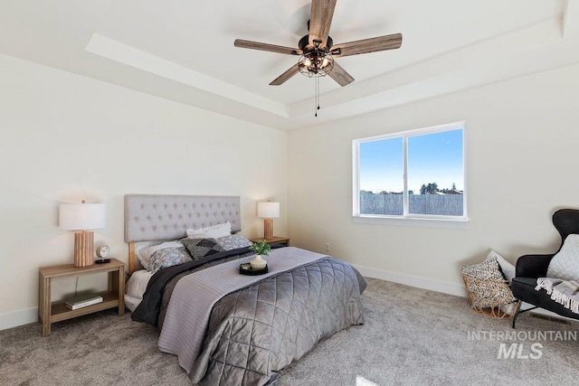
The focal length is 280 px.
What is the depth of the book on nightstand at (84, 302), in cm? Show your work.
Edge pixels: (66, 305), (101, 296)
Real size ≈ 36.2 cm
Size in the image = sqrt((101 - 66)^2 + (305 - 296)^2) = 36 px
Depth = focal length * real size / size in the image = 280 * 36.2 / 36 = 281.6 cm
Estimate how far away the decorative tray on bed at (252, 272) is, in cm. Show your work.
Edge pixels: (239, 268), (268, 271)
Real size ≈ 25.9 cm
Size in the image = sqrt((268 - 239)^2 + (271 - 268)^2) = 29 px
Depth = focal length * real size / size in the image = 280 * 25.9 / 29 = 250.1 cm
